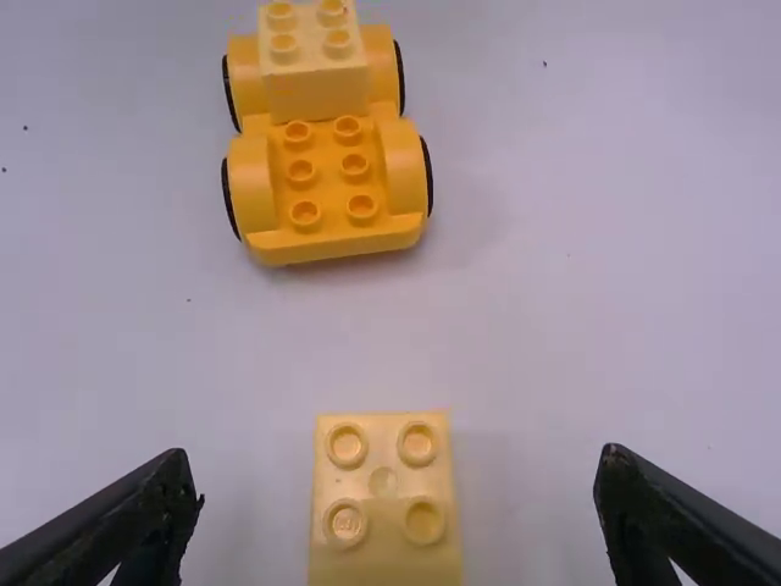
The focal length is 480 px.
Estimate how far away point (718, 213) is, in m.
0.169
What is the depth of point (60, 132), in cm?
17.9
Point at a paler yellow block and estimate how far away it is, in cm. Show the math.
Location: (386, 530)
Opposite edges: (313, 498), (455, 498)
Span in pixels = 455 - 313 = 142 px
True span: about 3.0 cm
Distance from the camera = focal length * true span / span in pixels = 480 * 3.0 / 142 = 10.1 cm
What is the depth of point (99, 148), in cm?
17.6
